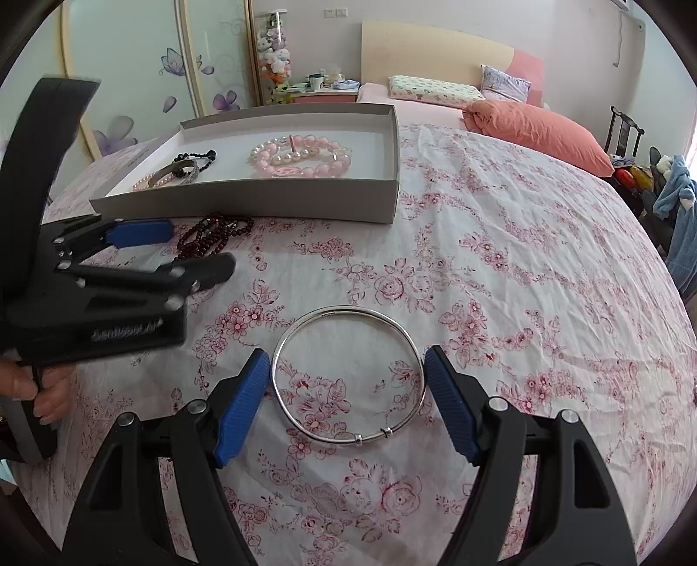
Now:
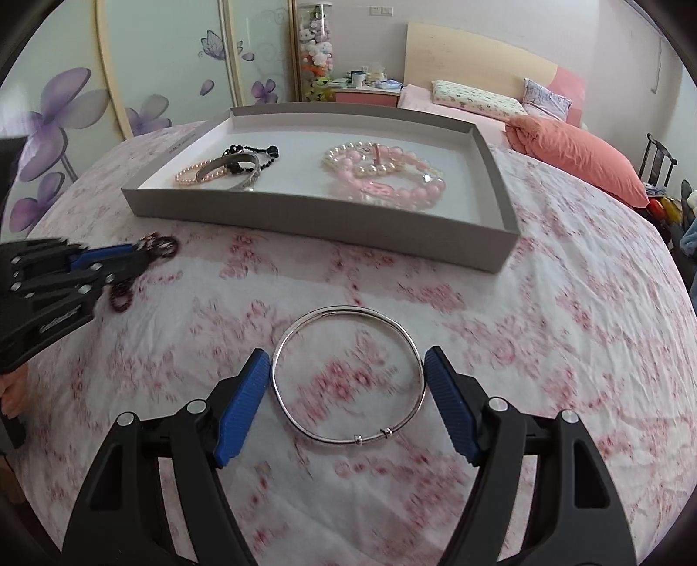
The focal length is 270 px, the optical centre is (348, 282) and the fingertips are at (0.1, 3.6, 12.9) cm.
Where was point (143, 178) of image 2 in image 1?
[106, 191]
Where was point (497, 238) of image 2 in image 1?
[377, 189]
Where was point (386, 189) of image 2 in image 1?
[293, 169]
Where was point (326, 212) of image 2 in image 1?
[235, 194]
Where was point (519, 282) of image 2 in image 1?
[417, 230]
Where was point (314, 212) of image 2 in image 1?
[225, 194]
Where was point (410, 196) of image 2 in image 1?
[313, 172]
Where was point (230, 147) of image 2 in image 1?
[178, 156]
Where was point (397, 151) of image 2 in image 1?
[311, 138]
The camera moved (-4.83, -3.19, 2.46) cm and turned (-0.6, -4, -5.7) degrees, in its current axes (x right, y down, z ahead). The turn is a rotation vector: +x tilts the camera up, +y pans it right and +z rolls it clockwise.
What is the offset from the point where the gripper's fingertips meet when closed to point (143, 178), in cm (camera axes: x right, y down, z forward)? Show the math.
In image 1: (106, 191)
Lens distortion: too large to triangulate
Depth ≈ 19.8 cm
Right of the camera ≈ -20.8 cm
Down from the camera ≈ -10.6 cm
Offset = (right, down, depth) − fingertips = (-20.8, -10.6, 19.8) − (0.1, 3.6, 12.9) = (-20.9, -14.2, 6.9) cm
Between the fingers? no
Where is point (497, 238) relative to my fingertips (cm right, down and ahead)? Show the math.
In image 1: (377, 189)
Lens distortion: too large to triangulate
Depth ≈ 13.0 cm
Right of the camera ≈ 8.2 cm
Down from the camera ≈ -2.4 cm
Offset = (right, down, depth) − fingertips = (8.2, -2.4, 13.0) − (0.1, 3.6, 12.9) = (8.1, -6.0, 0.1) cm
Between the fingers? no
